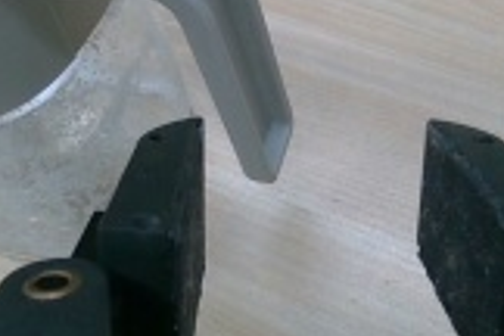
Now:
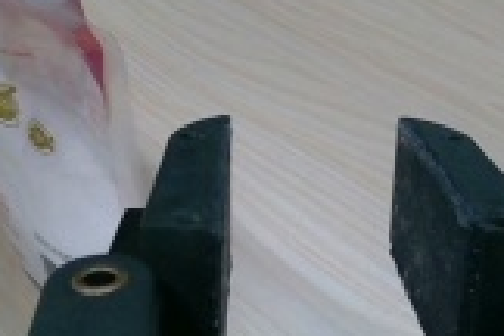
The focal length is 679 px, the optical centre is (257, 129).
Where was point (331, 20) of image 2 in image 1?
out of view
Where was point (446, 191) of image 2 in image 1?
on the gripper
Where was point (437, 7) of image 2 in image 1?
out of view
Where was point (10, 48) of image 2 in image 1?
out of view
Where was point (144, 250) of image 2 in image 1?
on the gripper
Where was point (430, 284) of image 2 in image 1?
on the gripper
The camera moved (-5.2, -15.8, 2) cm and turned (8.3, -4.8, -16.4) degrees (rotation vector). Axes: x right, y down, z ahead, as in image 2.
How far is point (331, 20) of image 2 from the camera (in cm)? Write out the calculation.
Same point in image 1: out of view, so can't triangulate
Depth ~ 47.8 cm
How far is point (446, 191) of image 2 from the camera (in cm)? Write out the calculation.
Same point in image 1: it moves with the camera, so can't triangulate
Depth ~ 8.2 cm
